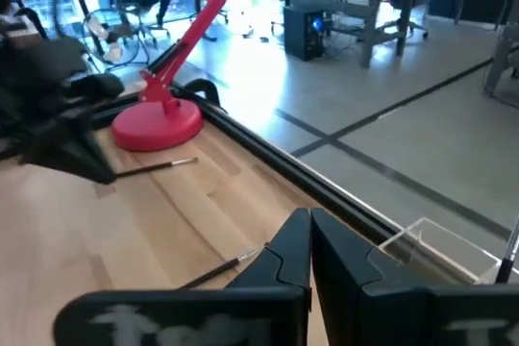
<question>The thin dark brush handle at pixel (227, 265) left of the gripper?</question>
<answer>yes</answer>
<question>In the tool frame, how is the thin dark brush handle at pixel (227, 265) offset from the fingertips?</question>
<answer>67 mm left; 141 mm down; 160 mm forward</answer>
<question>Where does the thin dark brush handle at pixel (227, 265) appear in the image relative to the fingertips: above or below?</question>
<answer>below</answer>
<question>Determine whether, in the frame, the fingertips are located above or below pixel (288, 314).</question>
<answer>above</answer>
